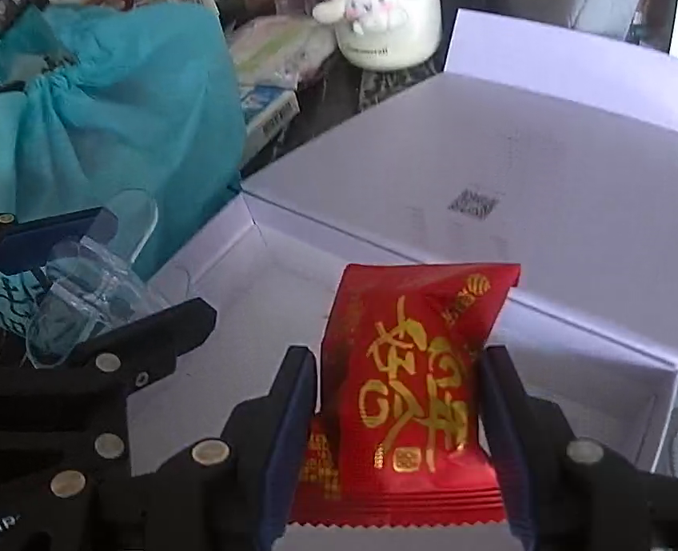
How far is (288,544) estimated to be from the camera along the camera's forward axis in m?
0.188

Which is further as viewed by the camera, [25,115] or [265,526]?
[25,115]

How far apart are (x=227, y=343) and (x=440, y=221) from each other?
128mm

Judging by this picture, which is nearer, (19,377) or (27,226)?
(19,377)

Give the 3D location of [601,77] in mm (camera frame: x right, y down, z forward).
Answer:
(190, -143, 300)

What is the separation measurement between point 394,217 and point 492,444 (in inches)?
5.52

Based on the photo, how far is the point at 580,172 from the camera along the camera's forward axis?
240 millimetres

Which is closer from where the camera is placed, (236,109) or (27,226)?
(27,226)

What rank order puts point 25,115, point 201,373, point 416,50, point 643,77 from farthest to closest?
1. point 416,50
2. point 643,77
3. point 201,373
4. point 25,115

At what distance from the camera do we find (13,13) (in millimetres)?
189

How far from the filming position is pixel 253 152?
36.3 cm

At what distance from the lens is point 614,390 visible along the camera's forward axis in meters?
0.173

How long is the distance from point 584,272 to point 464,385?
10.7cm

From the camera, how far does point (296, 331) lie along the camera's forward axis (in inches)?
10.02

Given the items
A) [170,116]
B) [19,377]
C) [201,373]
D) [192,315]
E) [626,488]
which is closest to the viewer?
[626,488]

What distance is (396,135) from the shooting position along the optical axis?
0.925ft

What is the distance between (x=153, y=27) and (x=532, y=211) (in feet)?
0.699

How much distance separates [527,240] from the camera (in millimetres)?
199

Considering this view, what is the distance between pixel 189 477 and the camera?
0.072 metres

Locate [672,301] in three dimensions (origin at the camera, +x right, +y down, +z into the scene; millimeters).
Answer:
(131, 13, 162)

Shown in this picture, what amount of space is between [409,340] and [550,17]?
1.157ft

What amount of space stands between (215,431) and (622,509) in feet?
0.665

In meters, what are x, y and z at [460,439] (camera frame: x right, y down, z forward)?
(0.025, 0.035, 0.098)
